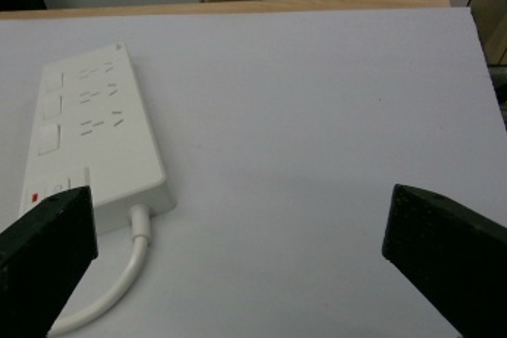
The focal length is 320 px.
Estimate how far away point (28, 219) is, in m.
0.073
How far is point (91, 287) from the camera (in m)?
0.168
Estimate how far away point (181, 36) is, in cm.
37.0
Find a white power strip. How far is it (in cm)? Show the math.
Pixel: (93, 147)
Endpoints: (27, 163), (148, 126)
Apparent span = √((148 - 27)² + (163 - 126)²) = 127 px
Real span ≈ 8.3 cm
Distance = focal length · real span / apparent span = 320 · 8.3 / 127 = 20.9 cm
